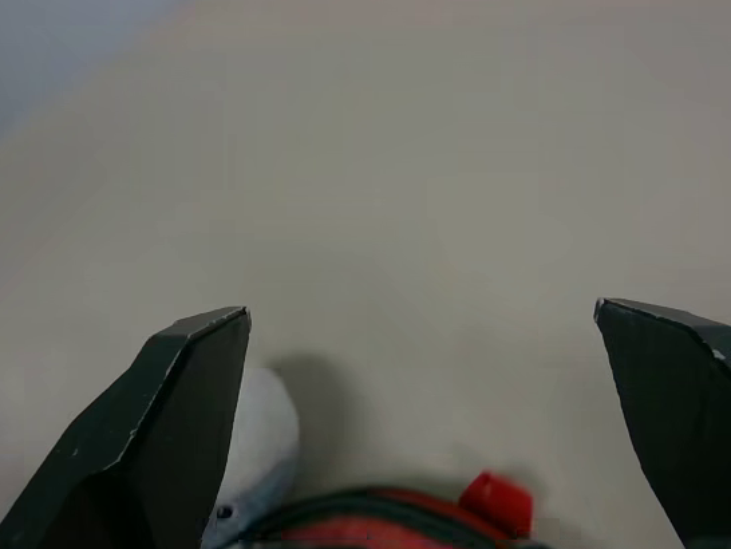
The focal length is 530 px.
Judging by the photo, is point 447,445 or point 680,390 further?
point 447,445

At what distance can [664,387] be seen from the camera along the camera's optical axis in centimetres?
8.2

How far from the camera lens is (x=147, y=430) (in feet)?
0.207

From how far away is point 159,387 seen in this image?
0.067 metres

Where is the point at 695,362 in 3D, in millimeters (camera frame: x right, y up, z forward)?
(47, -12, 75)

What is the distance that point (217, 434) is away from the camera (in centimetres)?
8.4

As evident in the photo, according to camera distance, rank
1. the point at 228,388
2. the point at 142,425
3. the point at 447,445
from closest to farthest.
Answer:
the point at 142,425
the point at 228,388
the point at 447,445

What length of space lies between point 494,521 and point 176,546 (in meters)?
0.123

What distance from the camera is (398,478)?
0.195 meters

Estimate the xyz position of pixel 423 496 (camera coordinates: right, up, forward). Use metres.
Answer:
(0.019, -0.074, 0.178)

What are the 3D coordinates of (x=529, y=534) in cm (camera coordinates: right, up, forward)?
(4.9, -7.8, 16.0)

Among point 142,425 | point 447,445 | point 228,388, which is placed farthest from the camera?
point 447,445

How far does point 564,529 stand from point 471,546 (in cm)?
3.0

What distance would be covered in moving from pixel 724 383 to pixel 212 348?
0.072m

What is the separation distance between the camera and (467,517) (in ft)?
0.546

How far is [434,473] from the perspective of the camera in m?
0.191

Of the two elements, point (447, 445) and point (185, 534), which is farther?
point (447, 445)

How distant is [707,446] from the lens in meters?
0.072

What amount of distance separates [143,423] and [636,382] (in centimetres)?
7.7

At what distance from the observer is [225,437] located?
0.088m

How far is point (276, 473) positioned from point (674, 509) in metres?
0.140
